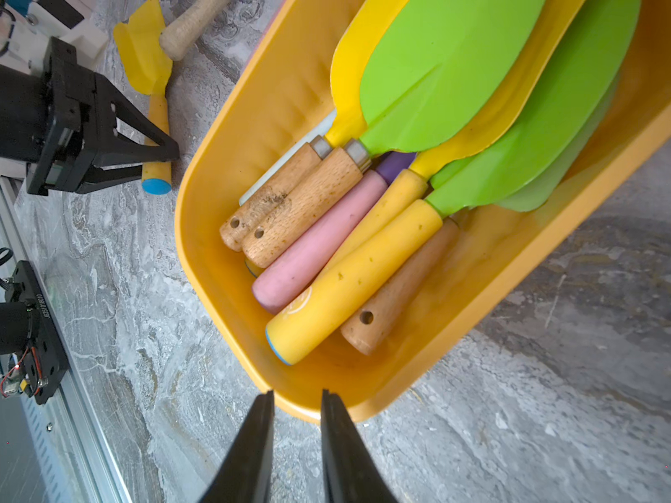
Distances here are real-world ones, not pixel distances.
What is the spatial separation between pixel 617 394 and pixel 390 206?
12.8cm

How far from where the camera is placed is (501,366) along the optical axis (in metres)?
0.161

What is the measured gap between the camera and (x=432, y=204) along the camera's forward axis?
0.142 m

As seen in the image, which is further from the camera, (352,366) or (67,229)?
(67,229)

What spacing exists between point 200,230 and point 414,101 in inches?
5.68

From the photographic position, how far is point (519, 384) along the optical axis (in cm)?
15.7

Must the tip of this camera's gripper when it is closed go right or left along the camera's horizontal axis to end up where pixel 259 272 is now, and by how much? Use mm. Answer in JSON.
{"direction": "left", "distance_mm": 39}

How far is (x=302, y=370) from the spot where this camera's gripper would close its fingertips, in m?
0.054

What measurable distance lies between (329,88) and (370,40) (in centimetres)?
4.5

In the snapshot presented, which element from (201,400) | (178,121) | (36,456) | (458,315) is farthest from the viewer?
(36,456)

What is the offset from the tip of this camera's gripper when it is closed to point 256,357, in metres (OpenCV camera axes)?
(-0.030, 0.002, 0.048)

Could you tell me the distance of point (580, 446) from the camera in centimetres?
14.8

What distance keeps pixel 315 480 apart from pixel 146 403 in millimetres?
180

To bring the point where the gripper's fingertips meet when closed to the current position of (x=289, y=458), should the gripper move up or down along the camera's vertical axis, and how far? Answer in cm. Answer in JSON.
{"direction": "down", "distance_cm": 8.5}

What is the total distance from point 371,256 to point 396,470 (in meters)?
0.124

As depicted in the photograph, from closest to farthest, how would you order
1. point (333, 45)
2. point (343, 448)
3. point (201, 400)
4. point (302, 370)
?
1. point (343, 448)
2. point (302, 370)
3. point (333, 45)
4. point (201, 400)

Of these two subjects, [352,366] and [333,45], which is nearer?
[352,366]

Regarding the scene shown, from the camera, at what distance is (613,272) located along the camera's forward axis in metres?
0.150

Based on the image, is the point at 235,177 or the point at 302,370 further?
the point at 235,177

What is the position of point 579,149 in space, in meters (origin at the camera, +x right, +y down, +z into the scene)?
(0.098, -0.039, 0.128)

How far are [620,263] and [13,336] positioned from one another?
1.835 ft

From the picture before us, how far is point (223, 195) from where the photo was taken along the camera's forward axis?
0.613 ft

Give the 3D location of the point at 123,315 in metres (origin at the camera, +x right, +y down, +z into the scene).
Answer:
(-0.228, 0.065, 0.276)

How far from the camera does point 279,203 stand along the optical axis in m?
0.171

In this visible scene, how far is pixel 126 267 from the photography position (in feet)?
0.924

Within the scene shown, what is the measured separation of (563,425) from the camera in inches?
5.92

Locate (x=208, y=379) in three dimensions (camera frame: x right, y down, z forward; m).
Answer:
(-0.108, 0.101, 0.228)
